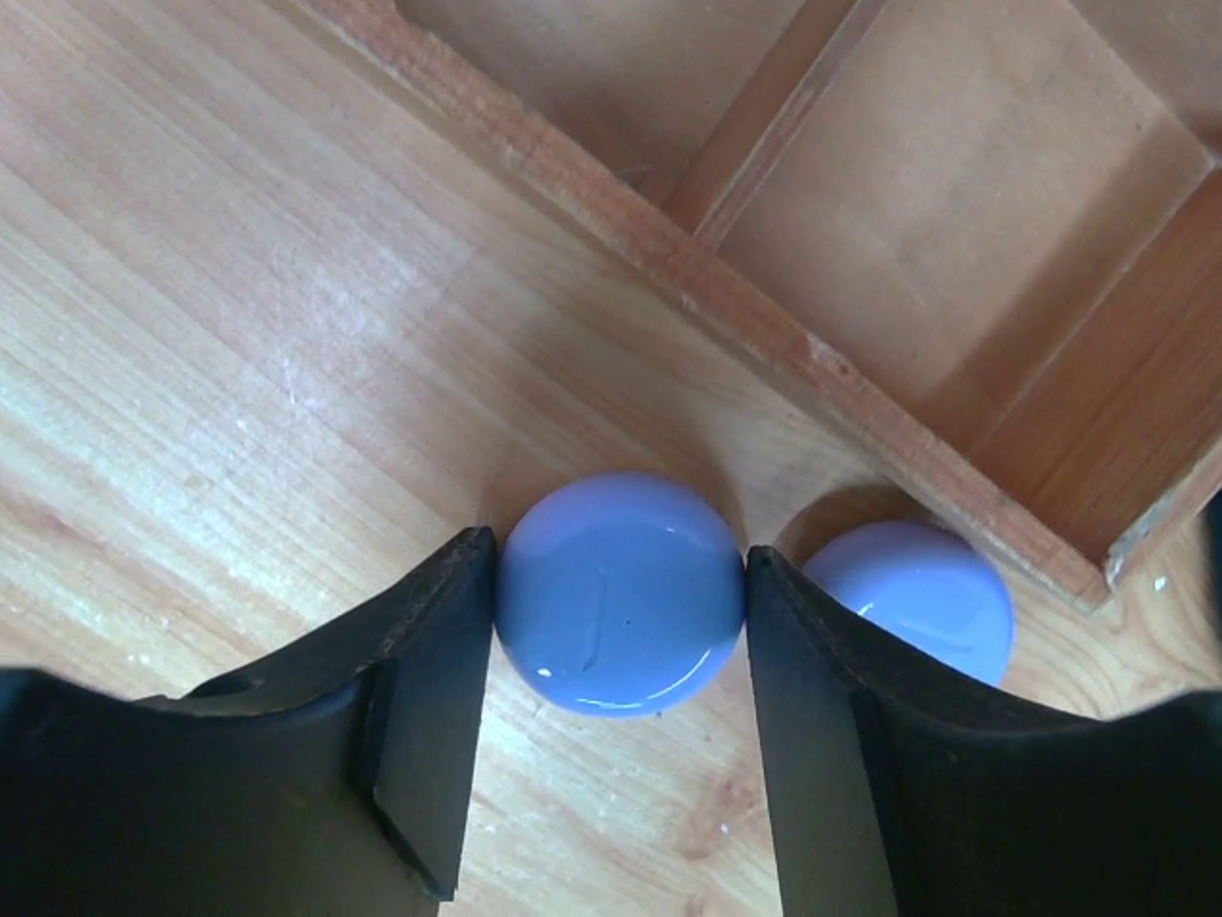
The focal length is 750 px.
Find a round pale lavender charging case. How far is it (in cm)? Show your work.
Position in the image: (621, 568)
Edges: (499, 595), (743, 595)
Size in pixels = 743 - 499 = 244 px
Actual size ~ 4.5 cm
Depth = focal length * actual size / size in pixels = 750 * 4.5 / 244 = 13.8 cm
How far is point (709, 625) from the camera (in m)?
0.136
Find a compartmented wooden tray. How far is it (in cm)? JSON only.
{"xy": [961, 195], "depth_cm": 14.1}
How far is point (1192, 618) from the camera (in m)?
0.180
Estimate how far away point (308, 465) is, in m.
0.144
